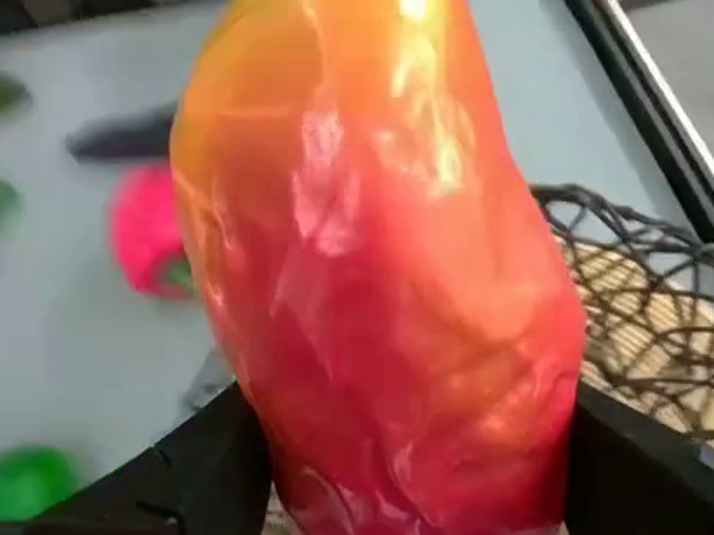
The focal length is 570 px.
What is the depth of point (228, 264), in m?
0.077
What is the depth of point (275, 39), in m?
0.072
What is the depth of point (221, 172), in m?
0.074
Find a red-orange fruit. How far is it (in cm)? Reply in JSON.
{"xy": [381, 296], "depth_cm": 7.1}
